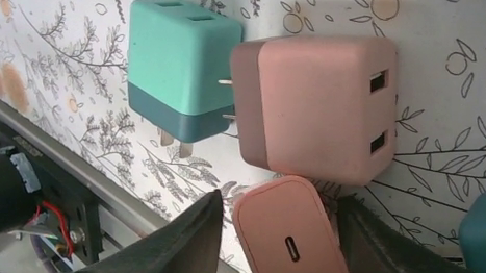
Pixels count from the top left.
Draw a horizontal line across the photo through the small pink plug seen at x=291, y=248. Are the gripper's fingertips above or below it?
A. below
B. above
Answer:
B
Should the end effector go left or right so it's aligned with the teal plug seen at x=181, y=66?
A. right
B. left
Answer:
B
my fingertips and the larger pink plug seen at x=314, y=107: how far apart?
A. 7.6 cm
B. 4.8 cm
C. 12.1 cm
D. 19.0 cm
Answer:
B
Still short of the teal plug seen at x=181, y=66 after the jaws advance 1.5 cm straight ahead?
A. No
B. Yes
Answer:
B
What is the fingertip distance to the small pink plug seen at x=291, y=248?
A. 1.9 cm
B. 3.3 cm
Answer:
B
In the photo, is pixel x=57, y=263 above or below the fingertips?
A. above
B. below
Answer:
B
